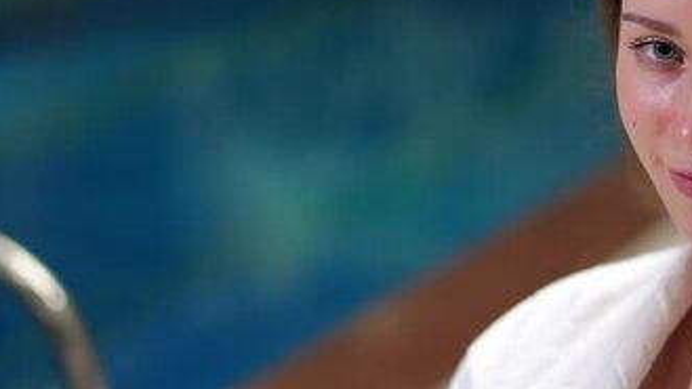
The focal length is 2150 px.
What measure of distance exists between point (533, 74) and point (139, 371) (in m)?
3.04

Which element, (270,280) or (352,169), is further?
(352,169)

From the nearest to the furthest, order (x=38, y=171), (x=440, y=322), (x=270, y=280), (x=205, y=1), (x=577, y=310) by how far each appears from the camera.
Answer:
(x=577, y=310), (x=440, y=322), (x=270, y=280), (x=38, y=171), (x=205, y=1)

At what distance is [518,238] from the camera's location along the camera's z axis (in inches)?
171

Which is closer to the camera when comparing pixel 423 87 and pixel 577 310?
pixel 577 310

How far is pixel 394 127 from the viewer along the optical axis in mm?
6711

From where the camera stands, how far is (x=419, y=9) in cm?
874

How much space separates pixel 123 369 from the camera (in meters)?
4.69

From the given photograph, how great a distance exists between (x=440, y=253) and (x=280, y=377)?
1.75 meters

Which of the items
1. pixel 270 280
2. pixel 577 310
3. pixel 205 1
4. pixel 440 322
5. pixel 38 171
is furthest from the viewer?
pixel 205 1

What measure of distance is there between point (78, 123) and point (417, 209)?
4.85 ft

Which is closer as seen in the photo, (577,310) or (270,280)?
(577,310)

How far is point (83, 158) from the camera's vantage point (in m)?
6.36

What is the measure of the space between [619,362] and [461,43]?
6.74 metres

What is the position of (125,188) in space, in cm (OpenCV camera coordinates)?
(-62, -2, 604)

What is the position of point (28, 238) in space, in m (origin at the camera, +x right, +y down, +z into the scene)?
(-0.81, 0.11, 5.52)

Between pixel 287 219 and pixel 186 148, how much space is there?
2.82 ft

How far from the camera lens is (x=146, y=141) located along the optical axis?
6.53 meters

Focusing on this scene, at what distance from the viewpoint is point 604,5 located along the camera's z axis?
4.52ft

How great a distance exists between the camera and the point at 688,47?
1216 millimetres

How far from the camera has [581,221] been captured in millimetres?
4387

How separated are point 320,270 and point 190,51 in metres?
2.73

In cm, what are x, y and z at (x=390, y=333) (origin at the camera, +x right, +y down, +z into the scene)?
(8, 25, 384)
